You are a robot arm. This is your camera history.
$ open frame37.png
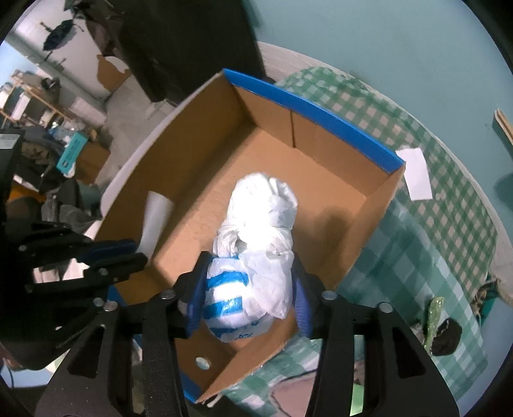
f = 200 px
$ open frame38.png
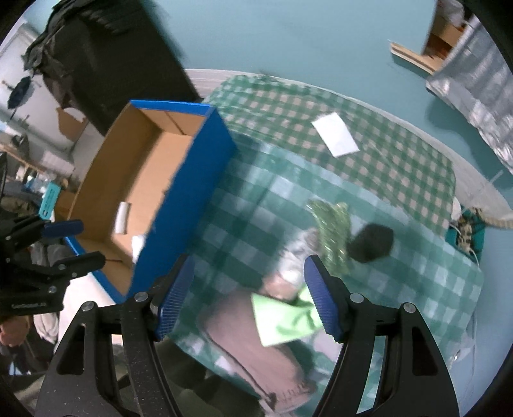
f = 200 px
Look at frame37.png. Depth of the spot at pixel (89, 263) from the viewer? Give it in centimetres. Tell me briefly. 11.4 cm or so.
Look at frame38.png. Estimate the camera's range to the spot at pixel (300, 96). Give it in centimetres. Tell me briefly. 73.0 cm, roughly.
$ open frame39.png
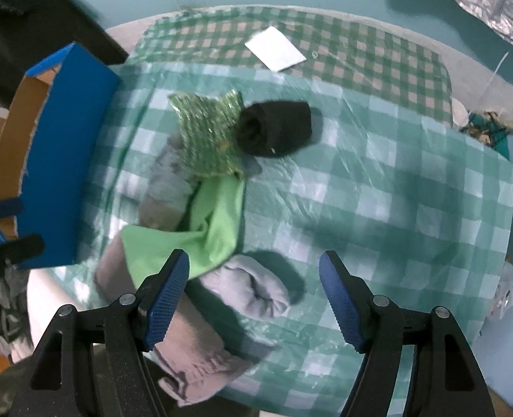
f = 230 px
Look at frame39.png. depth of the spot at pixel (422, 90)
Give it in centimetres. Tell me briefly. Somewhere near 49.3 cm.
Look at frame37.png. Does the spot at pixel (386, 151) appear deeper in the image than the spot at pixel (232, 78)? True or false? False.
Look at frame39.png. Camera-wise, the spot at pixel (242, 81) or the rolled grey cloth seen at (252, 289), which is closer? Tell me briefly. Going with the rolled grey cloth seen at (252, 289).
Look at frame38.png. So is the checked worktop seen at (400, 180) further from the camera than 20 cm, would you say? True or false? True.
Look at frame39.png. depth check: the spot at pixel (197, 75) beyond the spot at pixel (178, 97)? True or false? True.
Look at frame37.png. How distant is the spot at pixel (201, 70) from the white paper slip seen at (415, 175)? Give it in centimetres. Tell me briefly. roughly 92.0 cm
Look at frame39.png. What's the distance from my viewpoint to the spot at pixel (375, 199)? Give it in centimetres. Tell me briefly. About 20.7 cm.
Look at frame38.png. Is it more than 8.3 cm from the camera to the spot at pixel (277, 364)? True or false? True.
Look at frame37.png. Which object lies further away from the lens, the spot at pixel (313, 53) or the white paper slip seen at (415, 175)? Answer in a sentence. The spot at pixel (313, 53) is farther.
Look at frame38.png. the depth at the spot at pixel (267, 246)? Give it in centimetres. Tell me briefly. About 29.1 cm.
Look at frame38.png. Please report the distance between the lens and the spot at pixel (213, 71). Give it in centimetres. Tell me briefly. Roughly 85.6 cm from the viewpoint.
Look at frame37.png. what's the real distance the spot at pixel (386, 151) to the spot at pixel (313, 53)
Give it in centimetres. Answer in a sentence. It's about 77.2 cm.
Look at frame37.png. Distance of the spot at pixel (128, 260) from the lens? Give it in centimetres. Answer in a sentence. The spot at pixel (128, 260) sits about 13.2 cm away.
